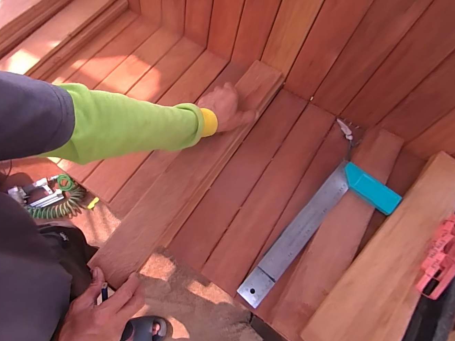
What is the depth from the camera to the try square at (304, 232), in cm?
43.0
